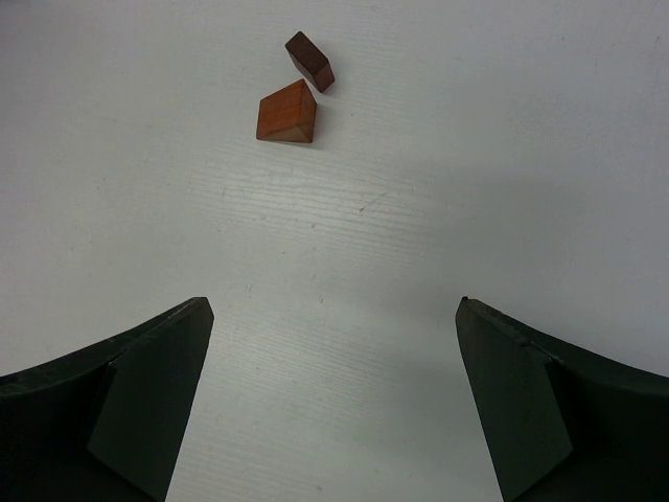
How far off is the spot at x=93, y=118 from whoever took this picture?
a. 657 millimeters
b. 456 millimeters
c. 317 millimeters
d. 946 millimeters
c
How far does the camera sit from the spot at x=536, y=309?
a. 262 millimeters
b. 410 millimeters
a
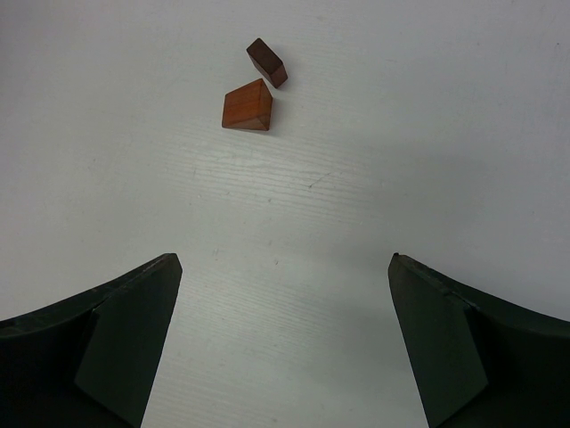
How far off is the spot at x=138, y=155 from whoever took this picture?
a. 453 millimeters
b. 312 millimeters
b
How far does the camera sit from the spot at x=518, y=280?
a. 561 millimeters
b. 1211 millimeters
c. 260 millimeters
c
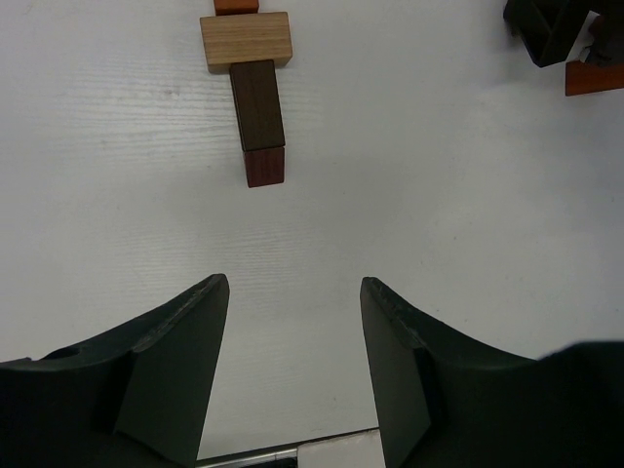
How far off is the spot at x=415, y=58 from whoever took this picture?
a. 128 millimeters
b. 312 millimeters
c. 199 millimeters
b
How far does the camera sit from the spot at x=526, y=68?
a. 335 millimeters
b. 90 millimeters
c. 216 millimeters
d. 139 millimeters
a
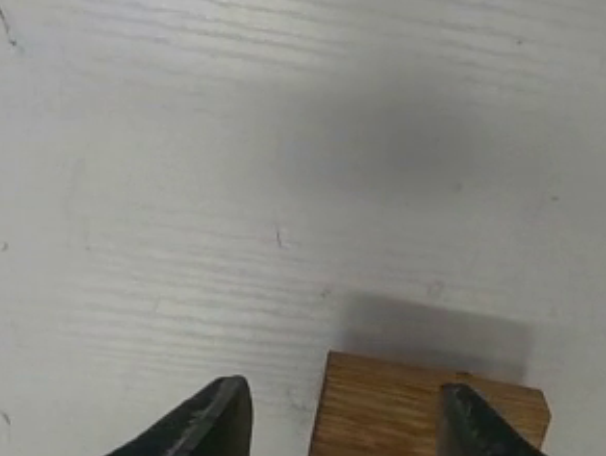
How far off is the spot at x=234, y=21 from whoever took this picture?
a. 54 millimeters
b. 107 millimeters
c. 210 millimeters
c
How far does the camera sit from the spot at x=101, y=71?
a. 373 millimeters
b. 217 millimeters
b
